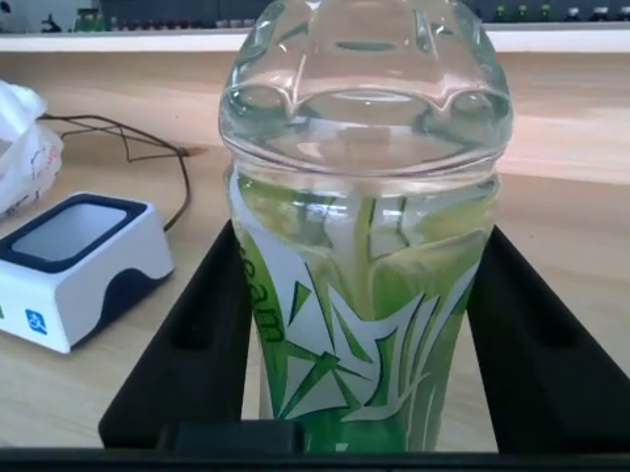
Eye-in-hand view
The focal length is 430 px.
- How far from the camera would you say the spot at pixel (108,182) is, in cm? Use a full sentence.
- In camera coordinates, the spot at pixel (108,182) has a depth of 59.6 cm.
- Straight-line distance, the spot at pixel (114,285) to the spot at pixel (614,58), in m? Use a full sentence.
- The distance of the spot at pixel (114,285) from the spot at pixel (614,58) is about 0.517 m.
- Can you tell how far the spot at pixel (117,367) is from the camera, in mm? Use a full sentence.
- In camera coordinates, the spot at pixel (117,367) has a depth of 297 mm.
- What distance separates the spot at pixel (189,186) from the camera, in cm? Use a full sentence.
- Relative to the camera, the spot at pixel (189,186) sits at a depth of 56.3 cm.
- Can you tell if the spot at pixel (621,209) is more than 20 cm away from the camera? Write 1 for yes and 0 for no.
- 1
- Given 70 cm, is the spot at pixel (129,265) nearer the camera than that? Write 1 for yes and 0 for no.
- 1
